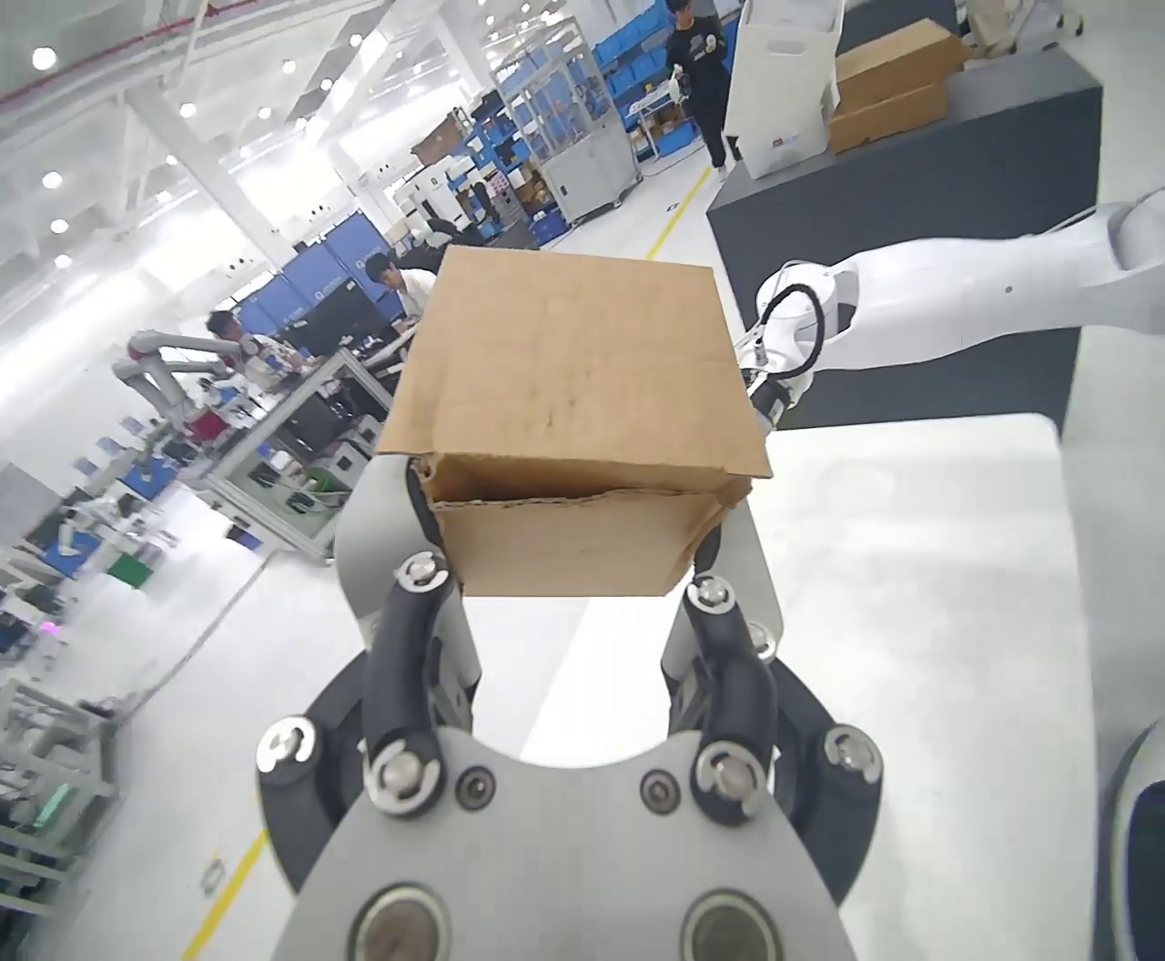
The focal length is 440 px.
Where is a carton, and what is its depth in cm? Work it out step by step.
Position in the image: (573, 428)
Edge pixels: (385, 424), (763, 424)
Size in pixels = 763 - 385 = 378 px
True size ≈ 8.5 cm
Depth = focal length × true size / size in pixels = 440 × 8.5 / 378 = 9.9 cm
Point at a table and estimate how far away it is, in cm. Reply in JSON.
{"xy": [910, 547], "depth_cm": 53.0}
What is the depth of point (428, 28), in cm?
609.3
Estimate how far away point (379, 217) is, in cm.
643.3
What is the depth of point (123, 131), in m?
4.611
